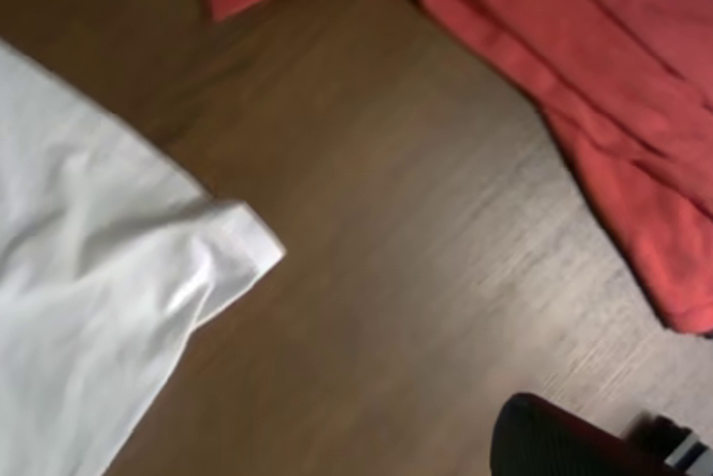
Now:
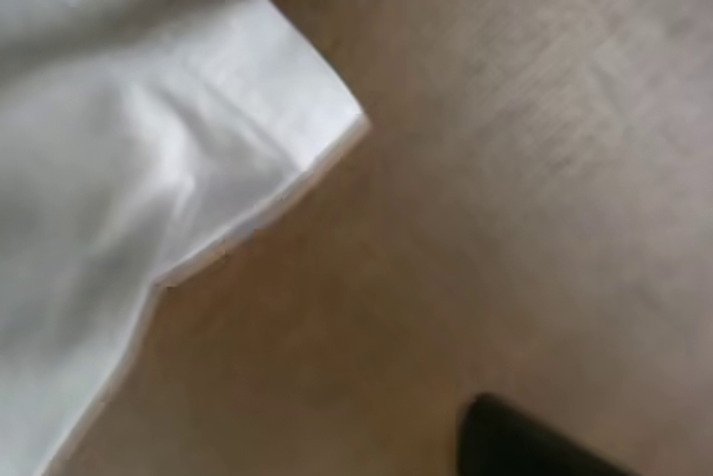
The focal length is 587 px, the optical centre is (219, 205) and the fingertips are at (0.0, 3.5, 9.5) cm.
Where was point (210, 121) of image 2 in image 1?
[222, 252]
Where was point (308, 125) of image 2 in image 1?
[261, 255]
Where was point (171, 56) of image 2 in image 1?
[208, 226]
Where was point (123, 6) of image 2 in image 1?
[190, 206]
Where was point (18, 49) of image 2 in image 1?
[145, 222]
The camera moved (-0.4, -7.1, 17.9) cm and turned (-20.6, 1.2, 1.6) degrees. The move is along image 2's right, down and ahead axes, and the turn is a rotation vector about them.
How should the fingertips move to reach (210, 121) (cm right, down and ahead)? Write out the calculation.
In image 1: (222, 252)
Lens distortion: small
Corrected for the turn = (222, 252) rotated by (20.6, -1.2, -1.6) degrees = (208, 37)
Disparity in y = 37 - 121 = -84 px
Pixels from centre = 37 - 205 = -168 px
Depth = (focal length · move down - pixels from centre · move ahead) / disparity = (587 · (-7.1) - (-168) · 17.9) / (-84) = (-4167.7 - (-3007.2)) / (-84) = -1160.5 / (-84) = 13.8 cm
Right of the camera = (x - centre x) · depth / focal length = (210 - 219) · 13.8 / 587 = -0.2 cm
Down from the camera = (y - centre y) · depth / focal length = (121 - 205) · 13.8 / 587 = -2.0 cm
From the fingertips = (right, down, depth) - fingertips = (-0.2, -2.0, 13.8) - (0.0, 3.5, 9.5) = (-0.2, -5.5, 4.3) cm
Between the fingers? no
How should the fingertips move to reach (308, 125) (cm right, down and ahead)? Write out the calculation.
In image 1: (261, 255)
Lens distortion: small
Corrected for the turn = (261, 255) rotated by (20.6, -1.2, -1.6) degrees = (248, 39)
Disparity in y = 39 - 125 = -86 px
Pixels from centre = 39 - 205 = -166 px
Depth = (focal length · move down - pixels from centre · move ahead) / disparity = (587 · (-7.1) - (-166) · 17.9) / (-86) = (-4167.7 - (-2971.4)) / (-86) = -1196.3 / (-86) = 13.9 cm
Right of the camera = (x - centre x) · depth / focal length = (308 - 219) · 13.9 / 587 = 2.1 cm
Down from the camera = (y - centre y) · depth / focal length = (125 - 205) · 13.9 / 587 = -1.9 cm
From the fingertips = (right, down, depth) - fingertips = (2.1, -1.9, 13.9) - (0.0, 3.5, 9.5) = (2.1, -5.4, 4.4) cm
Between the fingers? no
